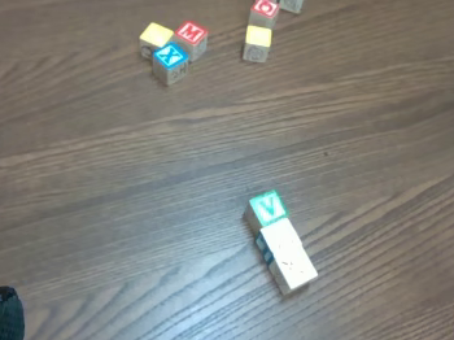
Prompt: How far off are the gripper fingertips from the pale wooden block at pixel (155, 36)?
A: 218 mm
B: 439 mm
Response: B

